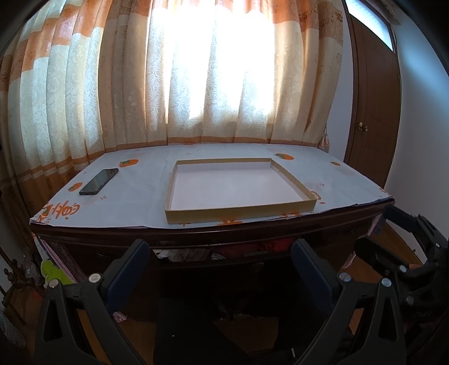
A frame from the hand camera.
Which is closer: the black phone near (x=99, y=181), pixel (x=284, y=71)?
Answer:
the black phone near (x=99, y=181)
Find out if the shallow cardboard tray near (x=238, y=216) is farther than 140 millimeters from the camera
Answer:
yes
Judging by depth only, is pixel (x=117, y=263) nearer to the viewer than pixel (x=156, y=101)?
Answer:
yes
